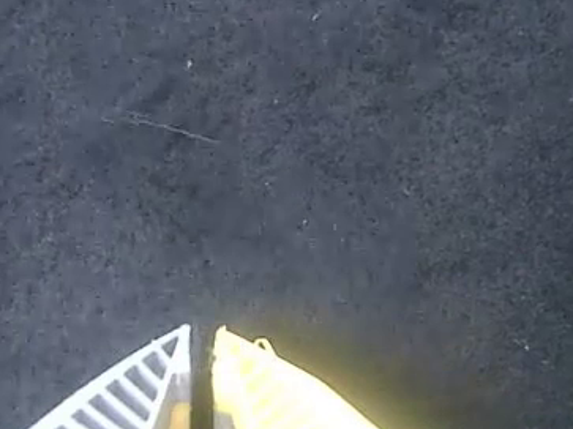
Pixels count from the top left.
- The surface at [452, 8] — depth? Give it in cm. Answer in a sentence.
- The camera is separated from the surface at [452, 8] by 14.3 centimeters.
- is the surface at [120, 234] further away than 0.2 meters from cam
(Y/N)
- N
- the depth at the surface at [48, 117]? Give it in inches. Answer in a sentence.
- From the viewpoint of this photo, the surface at [48, 117] is 5.7 inches away.
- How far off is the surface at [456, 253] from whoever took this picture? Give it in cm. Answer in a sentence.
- The camera sees the surface at [456, 253] at a depth of 13.6 centimeters.
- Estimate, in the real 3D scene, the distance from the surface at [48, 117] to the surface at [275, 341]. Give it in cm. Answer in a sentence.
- distance from the surface at [48, 117] to the surface at [275, 341] is roughly 6.5 centimeters
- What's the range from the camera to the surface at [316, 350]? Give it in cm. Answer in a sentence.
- The depth of the surface at [316, 350] is 13.5 centimeters.
